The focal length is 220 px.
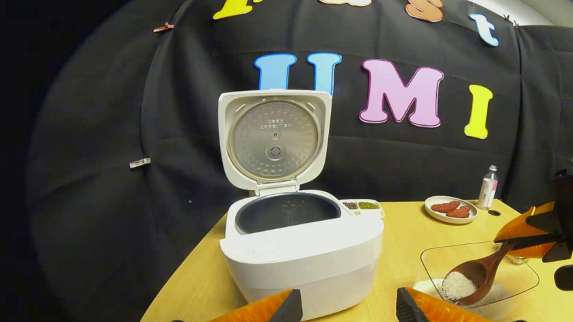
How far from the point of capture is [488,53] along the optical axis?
1.961 ft

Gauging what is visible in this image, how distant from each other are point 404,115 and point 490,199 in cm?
52.0

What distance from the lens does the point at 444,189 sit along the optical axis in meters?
0.745

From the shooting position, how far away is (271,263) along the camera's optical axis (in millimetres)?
224

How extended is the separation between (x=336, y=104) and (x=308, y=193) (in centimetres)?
45.0

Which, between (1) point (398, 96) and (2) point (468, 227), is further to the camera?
(1) point (398, 96)

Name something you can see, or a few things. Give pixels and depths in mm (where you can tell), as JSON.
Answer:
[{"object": "white rice cooker", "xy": [304, 251], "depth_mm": 232}, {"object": "small bottle", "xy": [488, 186], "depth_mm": 555}, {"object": "clear glass rice dish", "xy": [516, 262]}, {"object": "brown wooden spoon", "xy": [481, 272]}]

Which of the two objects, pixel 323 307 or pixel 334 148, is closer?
pixel 323 307

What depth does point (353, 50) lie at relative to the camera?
28.50 inches

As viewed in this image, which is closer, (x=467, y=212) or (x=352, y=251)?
(x=352, y=251)

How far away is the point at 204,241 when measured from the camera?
564mm

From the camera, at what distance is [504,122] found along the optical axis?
2.077 ft

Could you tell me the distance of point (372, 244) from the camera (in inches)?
9.69

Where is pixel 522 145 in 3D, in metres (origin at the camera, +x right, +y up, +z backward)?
(1.092, 0.158, -0.583)

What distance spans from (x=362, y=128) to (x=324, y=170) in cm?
23.5

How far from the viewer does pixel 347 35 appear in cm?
71.6

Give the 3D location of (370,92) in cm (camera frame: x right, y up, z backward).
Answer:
(29.5, 30.4, -74.9)

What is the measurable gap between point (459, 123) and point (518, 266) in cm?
69.1
